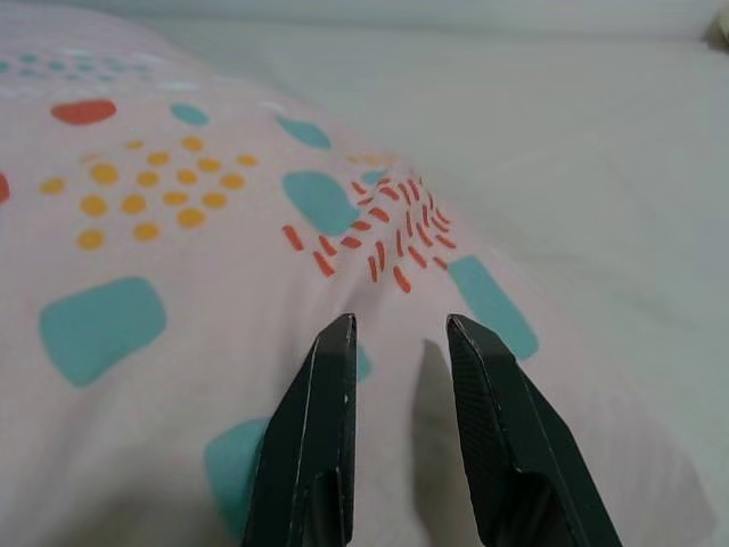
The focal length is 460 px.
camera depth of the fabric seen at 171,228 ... 4.7 inches
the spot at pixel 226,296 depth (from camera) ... 4.4 inches
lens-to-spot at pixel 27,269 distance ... 4.1 inches
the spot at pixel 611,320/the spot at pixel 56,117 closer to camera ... The spot at pixel 56,117
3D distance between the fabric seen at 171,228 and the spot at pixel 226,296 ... 1.0 inches
